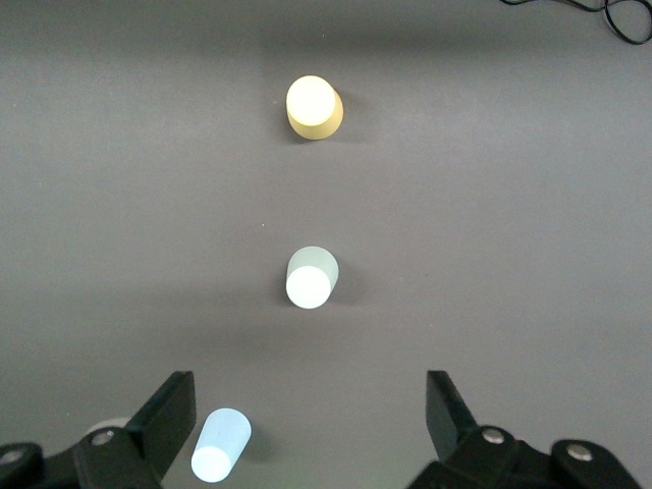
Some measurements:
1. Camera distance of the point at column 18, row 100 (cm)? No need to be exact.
About 55 centimeters
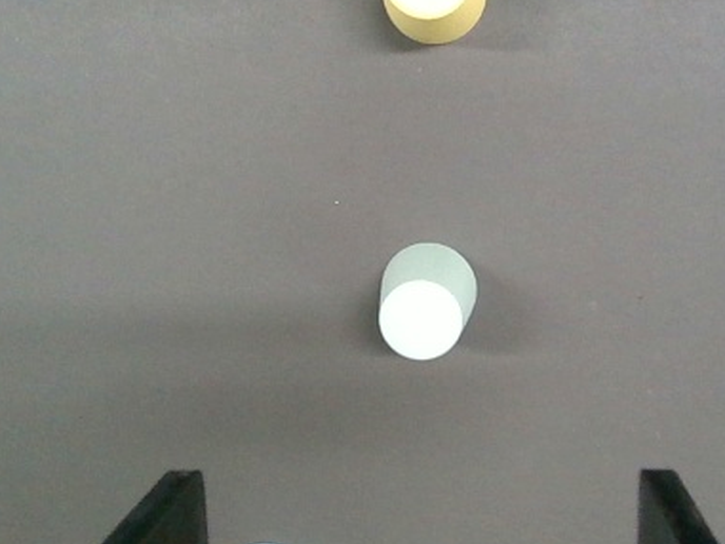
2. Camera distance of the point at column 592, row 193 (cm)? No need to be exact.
About 54 centimeters
